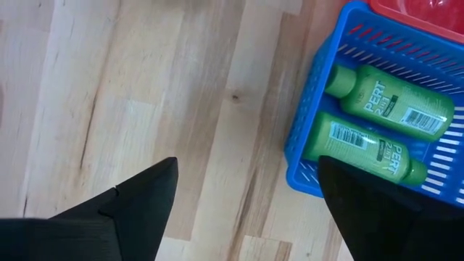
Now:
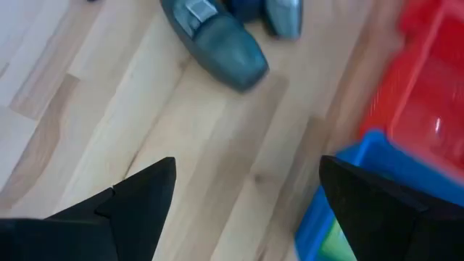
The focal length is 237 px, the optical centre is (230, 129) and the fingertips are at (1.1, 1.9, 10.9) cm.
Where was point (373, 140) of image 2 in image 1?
[353, 8]
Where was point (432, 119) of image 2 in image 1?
out of view
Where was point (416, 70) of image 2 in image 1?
out of view
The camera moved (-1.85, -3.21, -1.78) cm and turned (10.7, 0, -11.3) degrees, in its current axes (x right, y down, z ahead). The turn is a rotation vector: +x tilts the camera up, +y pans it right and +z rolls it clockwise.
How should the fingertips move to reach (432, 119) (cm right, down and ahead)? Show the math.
Match in image 1: out of view, so can't triangulate
Depth by eye ≈ 21.9 cm
Right of the camera ≈ 19.0 cm
Down from the camera ≈ -0.9 cm
From the fingertips = (right, down, depth) - fingertips = (19.0, -0.9, 21.9) - (1.1, 1.9, 10.9) = (17.9, -2.8, 11.0) cm
Between the fingers? no
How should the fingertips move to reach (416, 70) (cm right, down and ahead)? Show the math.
Match in image 1: out of view, so can't triangulate
Depth by eye ≈ 17.5 cm
Right of the camera ≈ 14.0 cm
Down from the camera ≈ -4.4 cm
From the fingertips = (right, down, depth) - fingertips = (14.0, -4.4, 17.5) - (1.1, 1.9, 10.9) = (12.9, -6.3, 6.6) cm
Between the fingers? no
